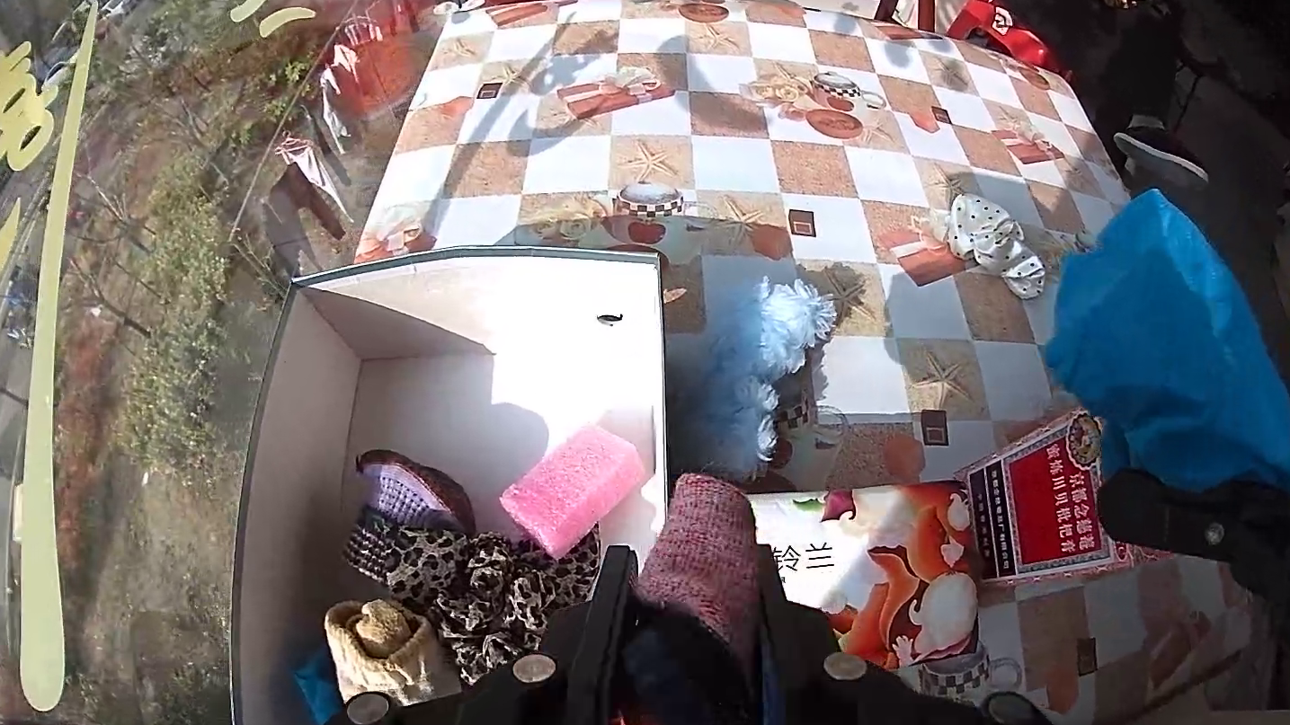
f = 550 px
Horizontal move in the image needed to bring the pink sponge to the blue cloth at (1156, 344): right.
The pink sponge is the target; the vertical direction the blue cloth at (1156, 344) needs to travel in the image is down.
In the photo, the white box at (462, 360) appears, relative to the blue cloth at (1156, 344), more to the left.
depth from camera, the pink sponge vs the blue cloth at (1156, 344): farther
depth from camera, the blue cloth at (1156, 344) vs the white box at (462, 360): closer
